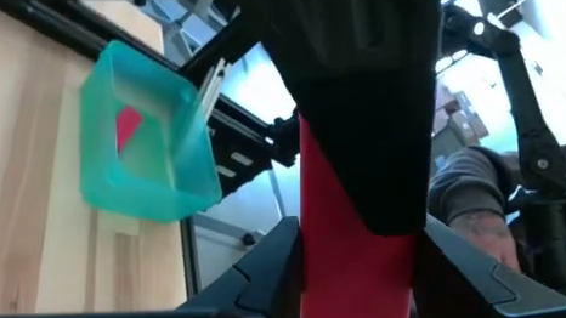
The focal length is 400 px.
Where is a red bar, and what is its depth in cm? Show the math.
Location: (360, 261)
Edge pixels: (304, 250), (413, 250)
Apparent span = 413 - 304 = 109 px
True span ≈ 2.6 cm
Distance from the camera = focal length * true span / apparent span = 400 * 2.6 / 109 = 9.5 cm
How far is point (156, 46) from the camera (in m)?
0.608
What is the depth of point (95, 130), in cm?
37.8
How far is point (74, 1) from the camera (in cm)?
47.4
